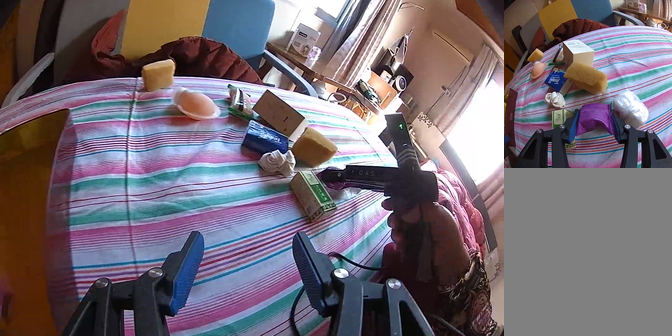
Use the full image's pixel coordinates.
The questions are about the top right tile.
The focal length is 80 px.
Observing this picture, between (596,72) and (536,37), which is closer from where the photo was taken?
(596,72)

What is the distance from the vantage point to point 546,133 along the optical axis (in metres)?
0.065

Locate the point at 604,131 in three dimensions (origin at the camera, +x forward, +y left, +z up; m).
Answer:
(0.118, -0.027, -0.081)

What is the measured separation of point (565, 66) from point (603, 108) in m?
0.180

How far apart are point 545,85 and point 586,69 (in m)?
0.165

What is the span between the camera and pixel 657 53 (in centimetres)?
16.3

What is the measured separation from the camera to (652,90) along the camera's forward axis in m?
0.125

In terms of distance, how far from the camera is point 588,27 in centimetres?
40.2

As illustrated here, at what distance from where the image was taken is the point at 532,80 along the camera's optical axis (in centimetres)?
26.7

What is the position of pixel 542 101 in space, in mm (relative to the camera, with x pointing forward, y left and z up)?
(195, 129, -46)

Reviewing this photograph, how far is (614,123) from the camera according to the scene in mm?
81

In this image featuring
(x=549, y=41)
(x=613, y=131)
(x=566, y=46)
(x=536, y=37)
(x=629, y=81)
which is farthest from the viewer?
(x=549, y=41)

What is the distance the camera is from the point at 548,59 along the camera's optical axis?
30.3cm

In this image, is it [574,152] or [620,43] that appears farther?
[620,43]

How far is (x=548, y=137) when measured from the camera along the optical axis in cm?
6.1

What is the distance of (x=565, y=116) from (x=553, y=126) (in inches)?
1.19

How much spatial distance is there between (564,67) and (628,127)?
0.223m

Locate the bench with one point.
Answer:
[592, 11]

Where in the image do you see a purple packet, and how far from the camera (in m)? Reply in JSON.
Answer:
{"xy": [595, 116], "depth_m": 0.091}
